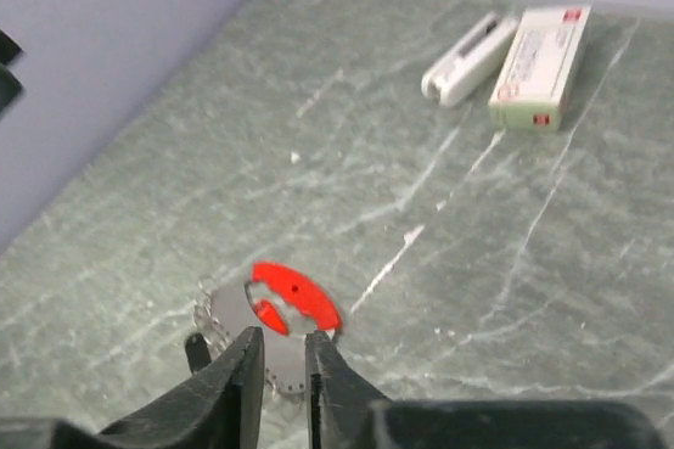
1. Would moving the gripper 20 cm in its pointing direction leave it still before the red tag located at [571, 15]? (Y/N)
Y
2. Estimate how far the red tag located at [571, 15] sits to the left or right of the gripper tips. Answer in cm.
Right by 23.3 cm
